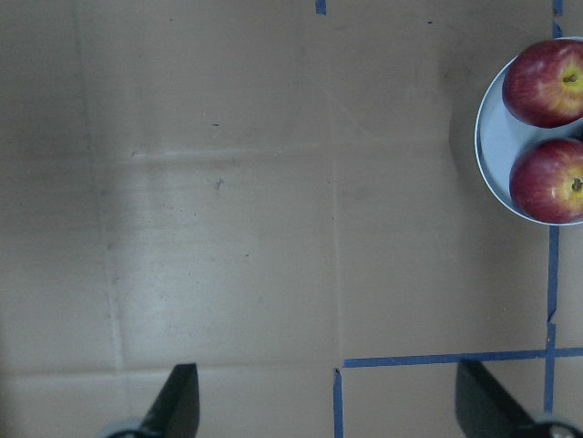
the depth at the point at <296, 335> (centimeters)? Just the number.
47
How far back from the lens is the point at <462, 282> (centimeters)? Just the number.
46
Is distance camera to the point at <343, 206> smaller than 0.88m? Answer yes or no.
yes
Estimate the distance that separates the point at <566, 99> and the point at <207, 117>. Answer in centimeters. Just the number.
33
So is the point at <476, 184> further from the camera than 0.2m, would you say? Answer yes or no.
yes
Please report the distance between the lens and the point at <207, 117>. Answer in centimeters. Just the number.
44
